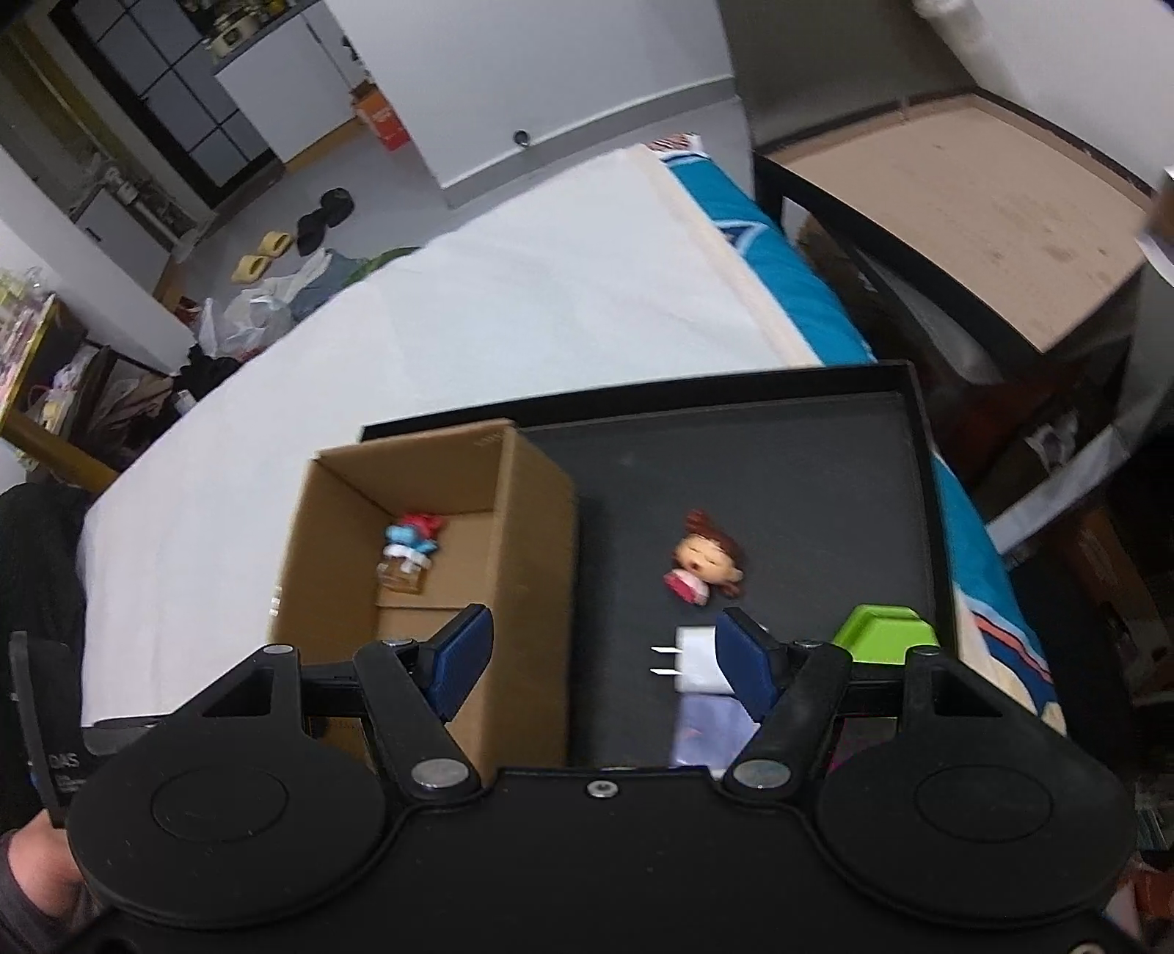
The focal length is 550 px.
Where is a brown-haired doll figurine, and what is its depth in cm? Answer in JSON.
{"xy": [706, 558], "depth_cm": 28.7}
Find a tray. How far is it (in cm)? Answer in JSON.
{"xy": [813, 465], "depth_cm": 31.8}
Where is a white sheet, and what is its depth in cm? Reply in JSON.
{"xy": [596, 279], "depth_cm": 43.9}
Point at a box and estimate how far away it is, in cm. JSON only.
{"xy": [507, 541], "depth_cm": 26.0}
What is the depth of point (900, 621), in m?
0.218
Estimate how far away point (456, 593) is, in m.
0.346
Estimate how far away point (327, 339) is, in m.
0.536
